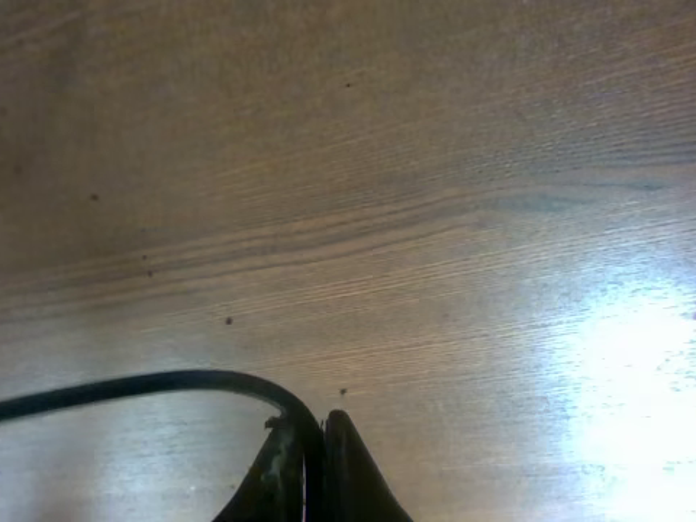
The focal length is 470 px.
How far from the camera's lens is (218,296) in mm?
320

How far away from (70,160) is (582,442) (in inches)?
15.48

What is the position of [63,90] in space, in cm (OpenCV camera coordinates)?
(-17.7, -10.6, 28.0)

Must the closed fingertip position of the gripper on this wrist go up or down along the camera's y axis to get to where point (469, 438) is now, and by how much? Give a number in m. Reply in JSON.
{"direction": "down", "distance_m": 0.092}

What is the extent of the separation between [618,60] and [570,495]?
292 millimetres

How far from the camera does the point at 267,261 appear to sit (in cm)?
30.7

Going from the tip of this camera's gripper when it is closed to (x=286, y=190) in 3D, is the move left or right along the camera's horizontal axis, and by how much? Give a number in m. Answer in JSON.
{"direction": "left", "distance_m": 0.033}

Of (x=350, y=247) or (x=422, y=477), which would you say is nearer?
(x=350, y=247)

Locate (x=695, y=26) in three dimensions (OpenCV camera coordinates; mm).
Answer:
(170, -115, 239)

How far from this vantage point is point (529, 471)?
0.344m

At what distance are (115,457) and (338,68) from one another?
1.167 ft

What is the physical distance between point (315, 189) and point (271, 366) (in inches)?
5.25

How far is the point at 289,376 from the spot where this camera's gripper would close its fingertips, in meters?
0.250

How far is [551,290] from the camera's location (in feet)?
0.967

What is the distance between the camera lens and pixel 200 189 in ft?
0.964

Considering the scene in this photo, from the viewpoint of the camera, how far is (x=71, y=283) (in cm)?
32.9

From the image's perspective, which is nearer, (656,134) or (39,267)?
(656,134)

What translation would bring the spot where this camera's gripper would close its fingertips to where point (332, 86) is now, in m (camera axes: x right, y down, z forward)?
(-0.003, -0.133, 0.170)

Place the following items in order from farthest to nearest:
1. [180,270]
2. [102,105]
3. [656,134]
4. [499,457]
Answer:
[499,457] → [180,270] → [102,105] → [656,134]

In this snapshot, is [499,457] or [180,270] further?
[499,457]

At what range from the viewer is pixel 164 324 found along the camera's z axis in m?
0.333

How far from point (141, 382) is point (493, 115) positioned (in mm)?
309

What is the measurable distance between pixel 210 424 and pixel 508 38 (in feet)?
1.077

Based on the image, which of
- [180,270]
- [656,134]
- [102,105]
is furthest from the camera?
[180,270]

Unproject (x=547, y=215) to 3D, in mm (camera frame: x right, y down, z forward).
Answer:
(115, -26, 279)

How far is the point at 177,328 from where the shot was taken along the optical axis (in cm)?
33.2

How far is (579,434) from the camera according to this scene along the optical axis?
1.080 feet
